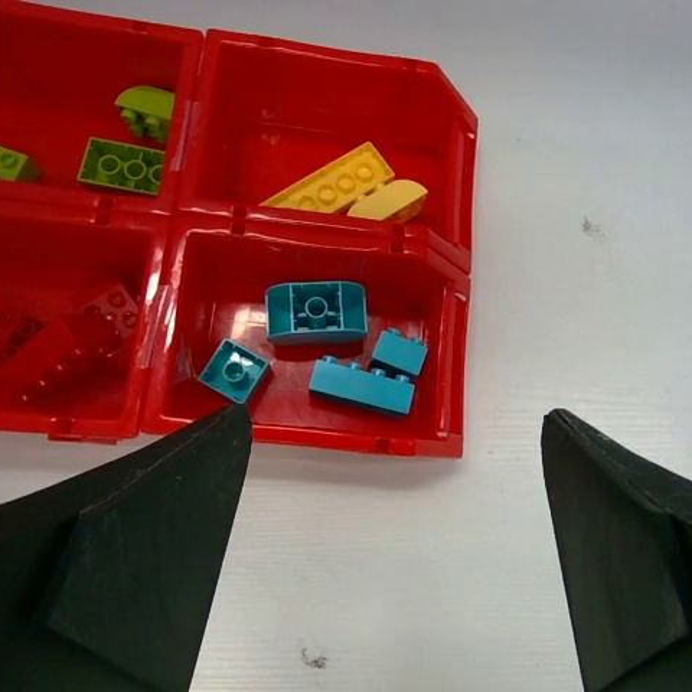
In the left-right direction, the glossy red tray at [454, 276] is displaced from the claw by 31 mm right.
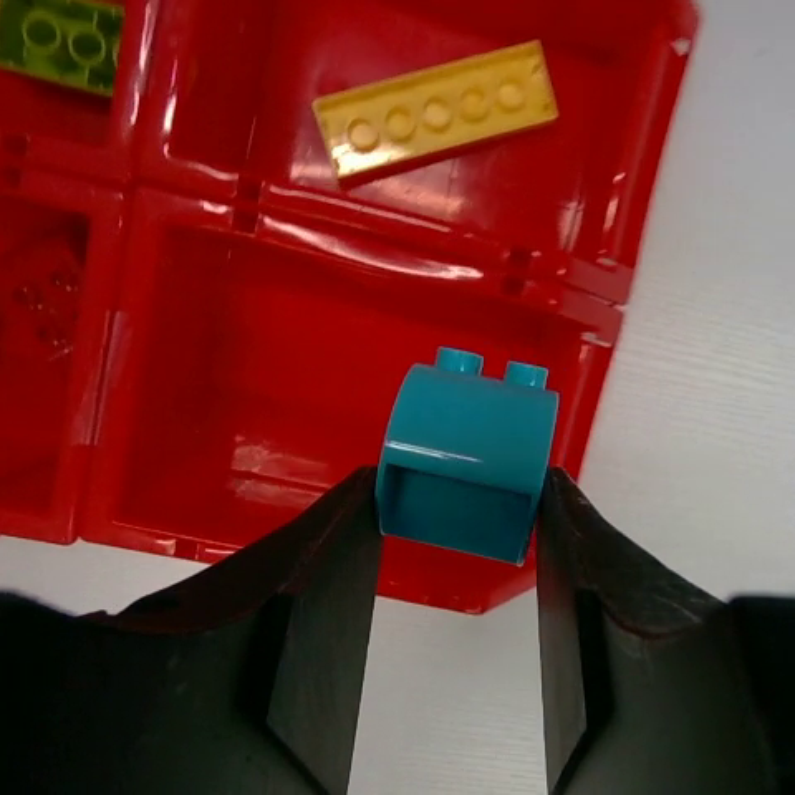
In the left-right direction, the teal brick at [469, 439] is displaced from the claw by 4 mm right.
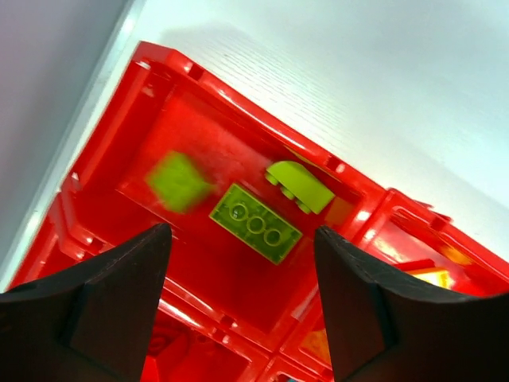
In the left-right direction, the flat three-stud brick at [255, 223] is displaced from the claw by 8 mm right.
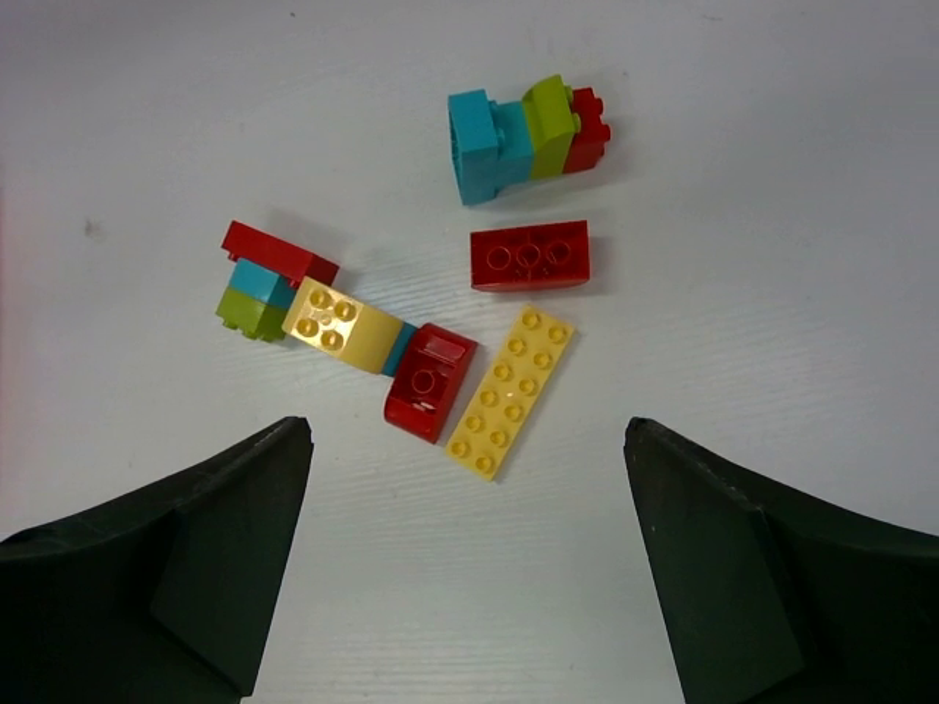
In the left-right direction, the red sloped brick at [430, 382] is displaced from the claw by 19 mm left.
